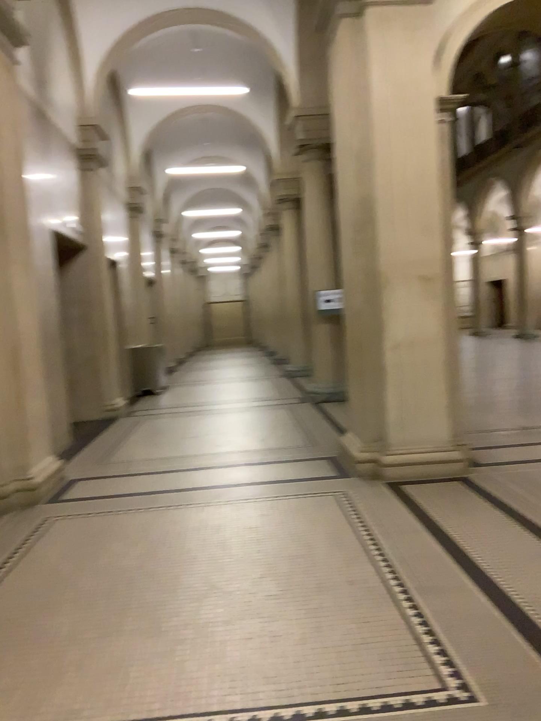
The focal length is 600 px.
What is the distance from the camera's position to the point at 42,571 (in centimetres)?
364

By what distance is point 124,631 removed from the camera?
9.33ft

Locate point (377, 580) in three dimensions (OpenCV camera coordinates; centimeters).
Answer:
(58, 122, 321)

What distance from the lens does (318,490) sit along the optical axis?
486 cm

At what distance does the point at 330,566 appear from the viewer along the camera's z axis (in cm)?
343

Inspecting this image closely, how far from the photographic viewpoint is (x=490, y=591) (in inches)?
119

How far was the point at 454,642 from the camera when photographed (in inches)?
101

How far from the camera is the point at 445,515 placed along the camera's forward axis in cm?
412

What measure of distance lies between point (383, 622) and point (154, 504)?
7.97ft

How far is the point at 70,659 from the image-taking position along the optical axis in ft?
8.62

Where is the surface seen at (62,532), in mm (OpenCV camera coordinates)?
(-1487, 1290, 4309)

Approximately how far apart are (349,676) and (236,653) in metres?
0.51

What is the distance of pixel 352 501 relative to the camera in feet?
14.8

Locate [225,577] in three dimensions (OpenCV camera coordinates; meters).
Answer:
(-0.25, 1.26, 3.36)
